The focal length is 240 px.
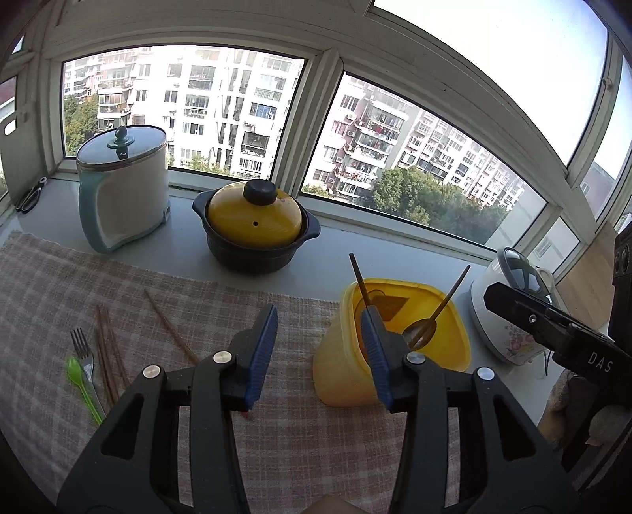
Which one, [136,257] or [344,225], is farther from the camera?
[344,225]

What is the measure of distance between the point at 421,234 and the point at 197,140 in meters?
0.59

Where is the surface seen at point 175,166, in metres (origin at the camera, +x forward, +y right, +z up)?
(0.460, -0.318, 0.188)

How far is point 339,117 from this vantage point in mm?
422

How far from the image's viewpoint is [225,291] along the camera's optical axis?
327 millimetres

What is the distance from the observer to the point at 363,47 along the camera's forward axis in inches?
10.91

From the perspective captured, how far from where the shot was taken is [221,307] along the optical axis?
308mm

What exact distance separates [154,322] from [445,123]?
63.4 cm

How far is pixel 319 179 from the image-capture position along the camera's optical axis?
52.0 centimetres

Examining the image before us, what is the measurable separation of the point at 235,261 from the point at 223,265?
45 mm

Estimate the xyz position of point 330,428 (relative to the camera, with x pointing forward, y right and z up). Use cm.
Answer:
(23.4, 1.5, -21.3)

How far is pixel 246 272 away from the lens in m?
0.37

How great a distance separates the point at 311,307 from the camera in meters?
0.36

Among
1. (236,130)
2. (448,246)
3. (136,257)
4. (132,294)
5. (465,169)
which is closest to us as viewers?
(132,294)

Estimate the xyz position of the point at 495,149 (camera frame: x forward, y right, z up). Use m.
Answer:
(0.427, 0.424, 0.238)

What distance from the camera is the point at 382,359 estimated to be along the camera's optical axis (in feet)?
0.25

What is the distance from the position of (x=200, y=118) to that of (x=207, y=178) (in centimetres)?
13.5

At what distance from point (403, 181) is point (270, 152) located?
31.0 centimetres

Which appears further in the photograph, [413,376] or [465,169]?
[465,169]

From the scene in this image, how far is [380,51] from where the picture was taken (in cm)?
28.1

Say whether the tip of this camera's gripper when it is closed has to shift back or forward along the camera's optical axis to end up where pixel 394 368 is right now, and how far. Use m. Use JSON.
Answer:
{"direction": "back", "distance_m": 0.061}

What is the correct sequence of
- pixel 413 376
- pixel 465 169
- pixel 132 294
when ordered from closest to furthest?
pixel 413 376 < pixel 132 294 < pixel 465 169

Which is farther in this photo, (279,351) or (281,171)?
(281,171)

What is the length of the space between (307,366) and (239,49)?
0.52m

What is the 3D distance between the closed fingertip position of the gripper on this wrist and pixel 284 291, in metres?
0.24

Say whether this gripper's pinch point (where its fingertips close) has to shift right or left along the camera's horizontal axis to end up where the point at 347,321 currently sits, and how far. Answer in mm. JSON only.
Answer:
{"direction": "right", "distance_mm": 25}

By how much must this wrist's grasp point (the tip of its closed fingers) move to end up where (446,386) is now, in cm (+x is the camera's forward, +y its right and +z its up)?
(-7.1, 4.1, -0.8)
